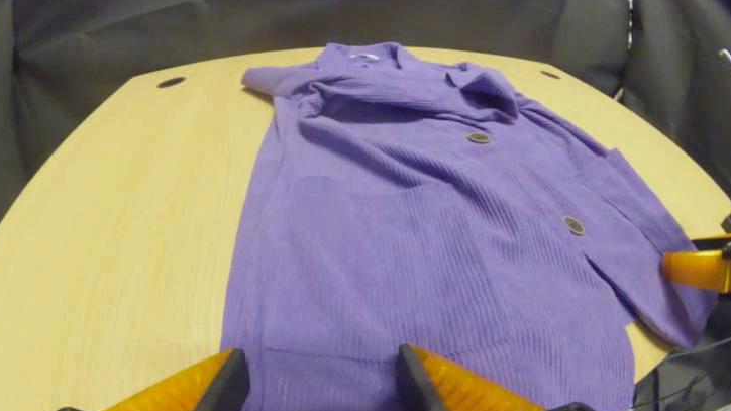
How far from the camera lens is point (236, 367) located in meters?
0.120

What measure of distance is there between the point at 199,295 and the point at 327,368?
10.1 cm

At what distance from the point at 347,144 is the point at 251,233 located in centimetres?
13.4

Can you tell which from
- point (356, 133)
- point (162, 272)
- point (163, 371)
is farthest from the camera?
point (356, 133)

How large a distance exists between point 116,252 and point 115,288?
40 mm

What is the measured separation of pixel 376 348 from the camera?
159 millimetres

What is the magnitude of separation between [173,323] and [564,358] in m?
0.247

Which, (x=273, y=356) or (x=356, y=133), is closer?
(x=273, y=356)

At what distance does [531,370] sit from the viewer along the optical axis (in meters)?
0.144

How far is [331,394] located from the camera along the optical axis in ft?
0.450

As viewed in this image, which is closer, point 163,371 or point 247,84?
point 163,371

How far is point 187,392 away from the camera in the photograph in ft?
0.292

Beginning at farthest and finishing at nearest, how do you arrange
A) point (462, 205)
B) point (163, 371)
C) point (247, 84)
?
point (247, 84)
point (462, 205)
point (163, 371)

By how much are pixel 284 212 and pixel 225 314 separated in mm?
100

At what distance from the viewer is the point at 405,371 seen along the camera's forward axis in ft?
0.428

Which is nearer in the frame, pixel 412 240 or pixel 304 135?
pixel 412 240

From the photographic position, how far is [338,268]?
201 millimetres

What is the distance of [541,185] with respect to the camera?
0.900 ft

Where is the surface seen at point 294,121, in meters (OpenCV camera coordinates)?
(-0.076, -0.106, 0.339)

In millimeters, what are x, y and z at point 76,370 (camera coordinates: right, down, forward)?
(-190, 124, 121)

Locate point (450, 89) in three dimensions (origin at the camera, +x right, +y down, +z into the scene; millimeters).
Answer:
(121, -181, 410)

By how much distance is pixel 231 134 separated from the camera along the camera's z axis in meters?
0.344

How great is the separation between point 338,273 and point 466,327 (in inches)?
3.45
